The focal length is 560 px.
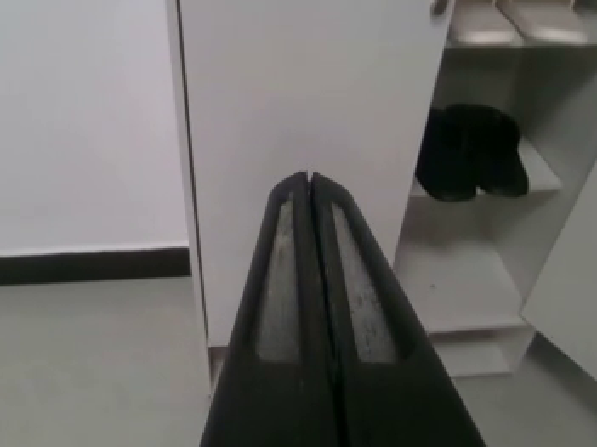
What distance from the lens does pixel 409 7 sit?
473 millimetres

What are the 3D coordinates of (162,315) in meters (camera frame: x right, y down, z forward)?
(-0.230, 0.154, 0.933)

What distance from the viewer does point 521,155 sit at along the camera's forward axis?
30.59 inches

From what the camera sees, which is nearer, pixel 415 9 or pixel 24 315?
pixel 415 9

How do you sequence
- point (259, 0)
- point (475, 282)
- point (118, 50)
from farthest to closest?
point (475, 282), point (118, 50), point (259, 0)

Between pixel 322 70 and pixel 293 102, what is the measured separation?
3.9cm

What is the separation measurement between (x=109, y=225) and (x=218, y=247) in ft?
1.193

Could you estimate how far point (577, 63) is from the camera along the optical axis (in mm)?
692

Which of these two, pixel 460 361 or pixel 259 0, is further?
pixel 460 361

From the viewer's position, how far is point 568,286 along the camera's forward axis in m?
0.731

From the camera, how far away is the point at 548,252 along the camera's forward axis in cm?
77.1

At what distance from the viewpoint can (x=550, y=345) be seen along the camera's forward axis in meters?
0.965

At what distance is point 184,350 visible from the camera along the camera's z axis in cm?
89.2

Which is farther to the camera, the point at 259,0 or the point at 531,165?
the point at 531,165

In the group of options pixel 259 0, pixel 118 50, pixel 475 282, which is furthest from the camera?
pixel 475 282

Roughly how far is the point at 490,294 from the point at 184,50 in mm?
607

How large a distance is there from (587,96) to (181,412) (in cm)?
68.7

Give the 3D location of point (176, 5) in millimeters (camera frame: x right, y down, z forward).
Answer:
(-95, -169, 428)

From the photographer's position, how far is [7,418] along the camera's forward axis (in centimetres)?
79.6

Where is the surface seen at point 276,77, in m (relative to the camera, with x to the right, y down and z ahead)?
(-0.020, -0.129, 0.492)

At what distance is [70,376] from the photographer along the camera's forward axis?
84.9 centimetres

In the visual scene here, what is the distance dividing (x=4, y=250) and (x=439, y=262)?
713mm

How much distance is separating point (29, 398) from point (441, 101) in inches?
29.93
